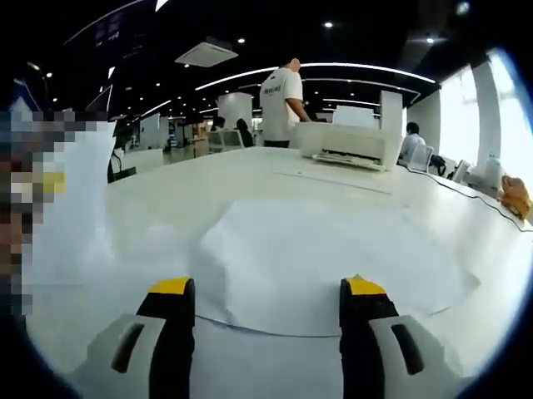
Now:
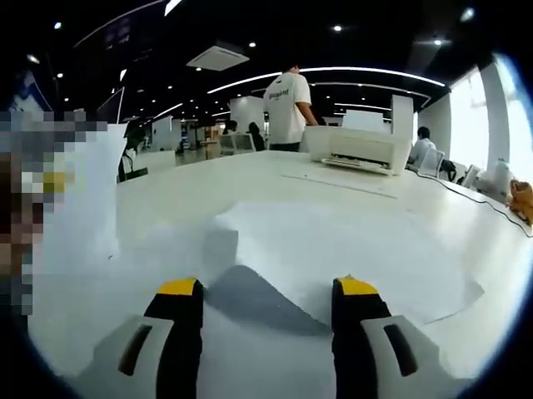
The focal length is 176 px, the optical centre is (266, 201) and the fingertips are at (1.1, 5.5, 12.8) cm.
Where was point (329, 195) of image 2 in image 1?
[325, 192]
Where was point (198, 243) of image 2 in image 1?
[192, 243]
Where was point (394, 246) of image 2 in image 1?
[392, 241]
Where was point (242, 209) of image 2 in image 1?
[238, 209]
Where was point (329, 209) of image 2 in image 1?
[327, 205]
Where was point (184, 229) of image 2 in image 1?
[178, 229]
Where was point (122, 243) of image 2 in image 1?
[115, 246]
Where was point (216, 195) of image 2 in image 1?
[213, 194]
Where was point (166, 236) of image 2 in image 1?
[160, 237]
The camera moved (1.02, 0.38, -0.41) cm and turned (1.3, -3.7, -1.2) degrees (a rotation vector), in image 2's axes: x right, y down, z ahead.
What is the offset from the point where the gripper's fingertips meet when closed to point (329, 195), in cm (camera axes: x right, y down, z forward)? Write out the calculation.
Match in image 1: (325, 192)
Lens distortion: small
Corrected for the turn = (325, 192) rotated by (-1.3, 3.7, 1.2) degrees = (338, 197)
Shift in x = 338 − 329 = 9 px, too small to triangulate
Depth by eye ≈ 30.3 cm
Right of the camera ≈ 11.3 cm
Down from the camera ≈ -1.1 cm
From the fingertips = (right, down, depth) − fingertips = (11.3, -1.1, 30.3) − (1.1, 5.5, 12.8) = (10.2, -6.6, 17.5) cm
If I closed now, would that point be between the fingertips? no
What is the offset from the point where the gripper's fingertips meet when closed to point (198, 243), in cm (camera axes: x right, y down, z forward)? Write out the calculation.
Match in image 1: (192, 243)
Lens distortion: too large to triangulate
Depth by eye ≈ 17.1 cm
Right of the camera ≈ -7.2 cm
Down from the camera ≈ 4.3 cm
From the fingertips = (right, down, depth) − fingertips = (-7.2, 4.3, 17.1) − (1.1, 5.5, 12.8) = (-8.3, -1.2, 4.3) cm
If I closed now, would that point be between the fingertips? no
